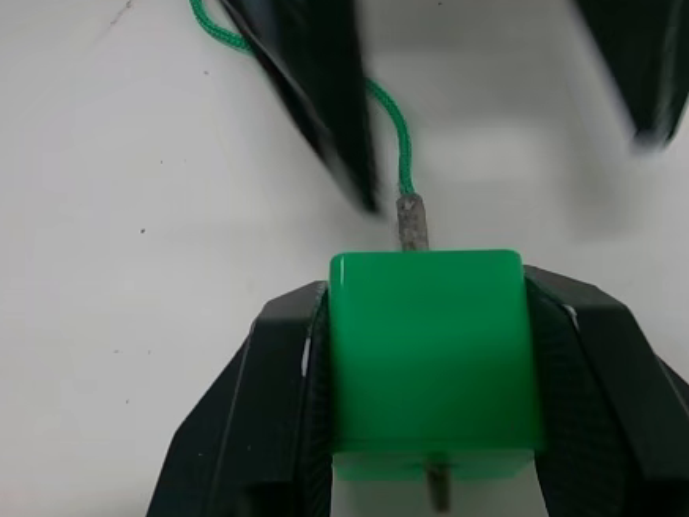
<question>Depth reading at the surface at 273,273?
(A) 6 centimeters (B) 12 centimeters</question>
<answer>(B) 12 centimeters</answer>
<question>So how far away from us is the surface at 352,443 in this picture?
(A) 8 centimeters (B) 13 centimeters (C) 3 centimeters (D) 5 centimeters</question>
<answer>(A) 8 centimeters</answer>
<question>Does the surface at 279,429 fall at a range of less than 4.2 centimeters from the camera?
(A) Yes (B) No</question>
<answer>(B) No</answer>
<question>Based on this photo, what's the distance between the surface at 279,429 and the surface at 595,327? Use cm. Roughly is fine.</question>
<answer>4 centimeters</answer>
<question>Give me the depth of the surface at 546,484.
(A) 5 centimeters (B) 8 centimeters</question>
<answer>(B) 8 centimeters</answer>
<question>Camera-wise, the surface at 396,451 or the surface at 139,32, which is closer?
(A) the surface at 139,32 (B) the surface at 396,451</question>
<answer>(B) the surface at 396,451</answer>
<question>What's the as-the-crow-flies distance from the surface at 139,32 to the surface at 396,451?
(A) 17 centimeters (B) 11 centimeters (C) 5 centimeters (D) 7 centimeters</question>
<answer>(B) 11 centimeters</answer>
